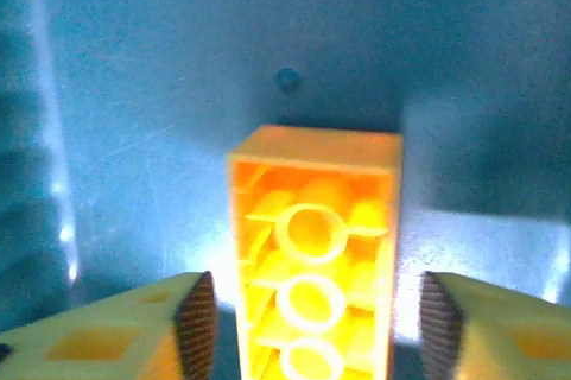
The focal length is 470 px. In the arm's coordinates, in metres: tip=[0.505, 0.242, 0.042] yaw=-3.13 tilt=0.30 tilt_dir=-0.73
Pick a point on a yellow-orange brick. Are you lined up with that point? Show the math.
Yellow-orange brick: pixel (313, 248)
Going straight down, the gripper lands at: (317, 294)
Offset right in the picture ≈ -0.001 m
Offset up in the picture ≈ 0.011 m
Picture right, in the arm's axes = (cos(yaw), sin(yaw)) = (cos(-3.13), sin(-3.13)) = (-1.000, -0.012)
Picture up, in the arm's axes = (-sin(yaw), cos(yaw)) = (0.012, -1.000)
Move = offset right × picture right + offset up × picture up = -0.001 × (-1.000, -0.012) + 0.011 × (0.012, -1.000) = (0.001, -0.011) m
Goal = tip + move = (0.505, 0.242) + (0.001, -0.011) = (0.506, 0.231) m
Length of the move = √(0.001² + (-0.011)²) = 0.011 m
Lined up (within 0.02 m)? 0.011 < 0.02, so yes
